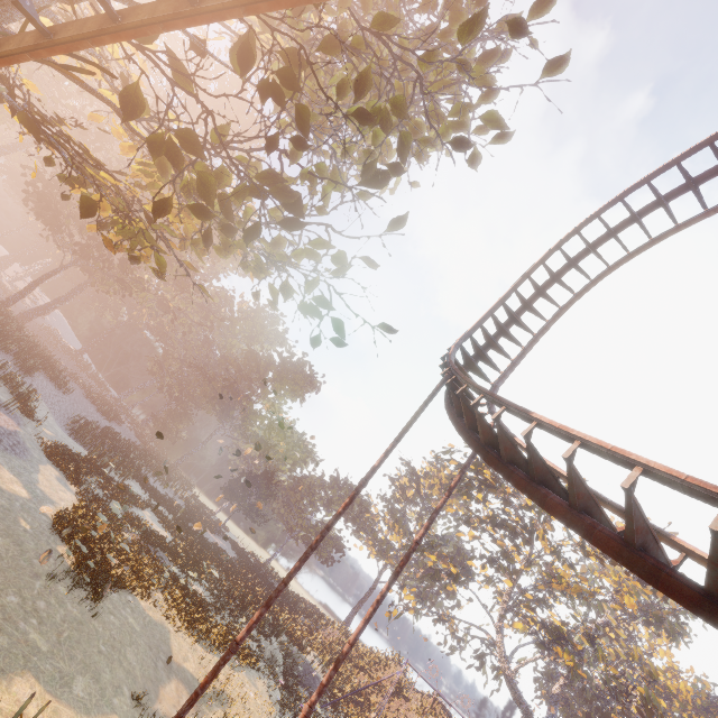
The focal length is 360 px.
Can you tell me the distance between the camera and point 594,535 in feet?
17.8

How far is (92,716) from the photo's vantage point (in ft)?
28.9

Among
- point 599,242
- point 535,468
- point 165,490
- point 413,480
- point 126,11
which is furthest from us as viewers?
point 413,480

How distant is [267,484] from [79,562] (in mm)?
33685

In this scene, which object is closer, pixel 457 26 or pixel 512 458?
pixel 512 458

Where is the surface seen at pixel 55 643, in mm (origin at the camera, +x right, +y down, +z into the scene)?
(-8169, 7656, 9664)

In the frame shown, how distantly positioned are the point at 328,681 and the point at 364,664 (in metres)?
37.7

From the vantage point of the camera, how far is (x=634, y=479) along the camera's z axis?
4730mm

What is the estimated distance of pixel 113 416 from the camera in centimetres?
4928

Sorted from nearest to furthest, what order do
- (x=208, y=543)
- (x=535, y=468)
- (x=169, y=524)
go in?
(x=535, y=468) → (x=169, y=524) → (x=208, y=543)

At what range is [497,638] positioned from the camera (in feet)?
114

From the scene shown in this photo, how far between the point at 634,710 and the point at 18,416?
75074 mm

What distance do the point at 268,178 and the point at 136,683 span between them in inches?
603

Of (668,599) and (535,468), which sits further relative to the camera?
(668,599)

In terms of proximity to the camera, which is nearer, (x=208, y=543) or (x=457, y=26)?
(x=457, y=26)

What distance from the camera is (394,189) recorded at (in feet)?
37.8

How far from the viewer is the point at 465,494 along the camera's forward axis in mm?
33062

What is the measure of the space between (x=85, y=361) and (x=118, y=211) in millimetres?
74533

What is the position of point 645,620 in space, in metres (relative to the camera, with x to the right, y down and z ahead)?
(31.59, 28.87, 39.56)

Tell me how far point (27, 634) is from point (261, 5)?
1407cm

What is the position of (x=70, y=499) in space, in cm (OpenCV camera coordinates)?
(-1423, 694, 1769)

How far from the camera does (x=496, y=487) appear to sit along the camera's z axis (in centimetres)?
3372

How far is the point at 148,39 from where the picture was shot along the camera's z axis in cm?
523
